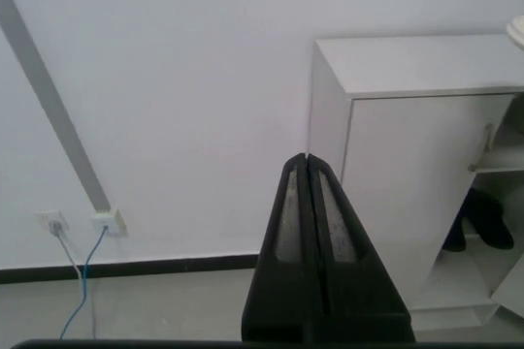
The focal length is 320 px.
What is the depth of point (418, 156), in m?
0.532
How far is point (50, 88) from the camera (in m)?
0.702
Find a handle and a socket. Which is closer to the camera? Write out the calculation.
Handle: at (489, 127), depth ≈ 50.8 cm
Socket: at (108, 218), depth ≈ 92.4 cm
Comparison: 50.8 < 92.4
Answer: handle
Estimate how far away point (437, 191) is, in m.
0.595
